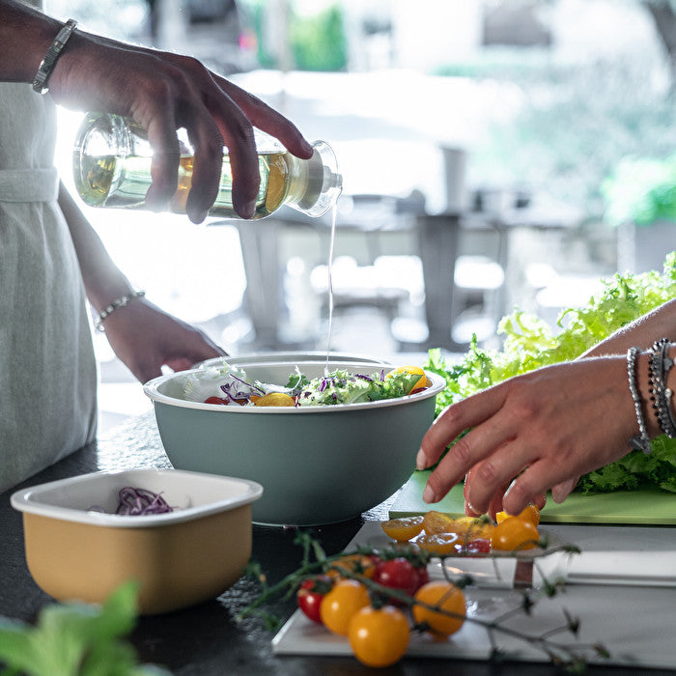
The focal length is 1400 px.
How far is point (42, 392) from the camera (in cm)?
132.8
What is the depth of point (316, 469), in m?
1.039
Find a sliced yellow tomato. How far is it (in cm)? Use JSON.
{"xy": [472, 528], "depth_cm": 102.2}
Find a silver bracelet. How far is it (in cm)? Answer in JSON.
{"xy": [633, 388], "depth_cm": 98.8}
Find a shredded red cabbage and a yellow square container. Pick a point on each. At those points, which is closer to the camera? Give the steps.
Shredded red cabbage: pixel (141, 502), depth: about 96.4 cm
Yellow square container: pixel (139, 541), depth: about 87.1 cm
Compare the depths: 87.1 < 96.4
Answer: yellow square container
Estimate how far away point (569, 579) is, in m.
0.943
